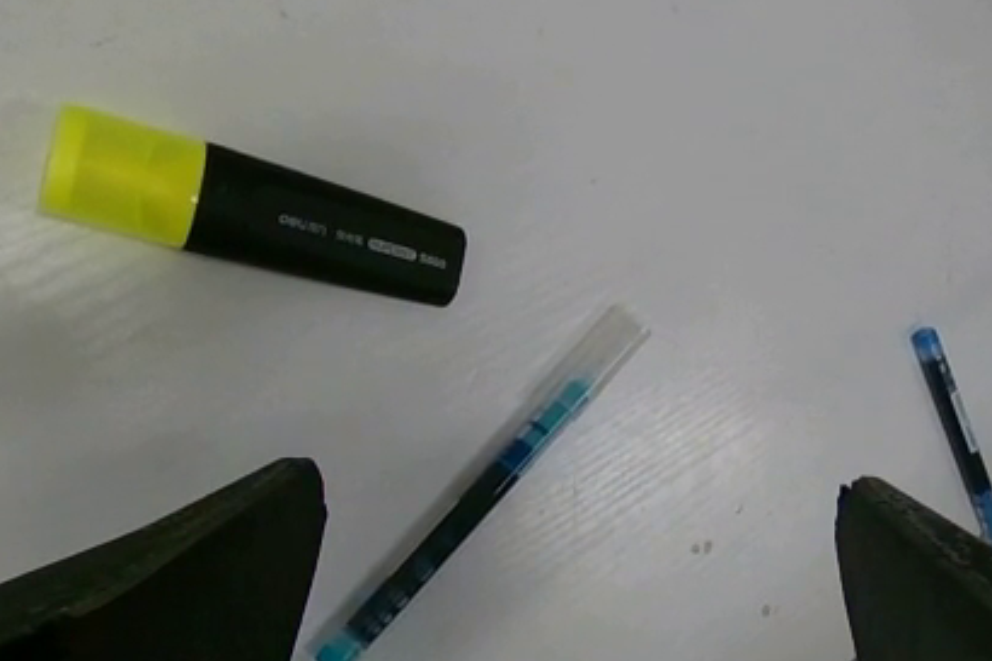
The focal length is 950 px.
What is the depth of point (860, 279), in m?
0.373
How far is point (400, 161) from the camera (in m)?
0.271
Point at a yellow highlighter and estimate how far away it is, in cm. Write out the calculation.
Location: (124, 177)
Edge pixels: (50, 156), (460, 268)
Apparent size = √((460 - 50)² + (268 - 156)²) = 425 px
Real size ≈ 10.3 cm
Distance from the camera = focal length × real size / apparent size = 950 × 10.3 / 425 = 23.0 cm
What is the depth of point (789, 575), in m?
0.358
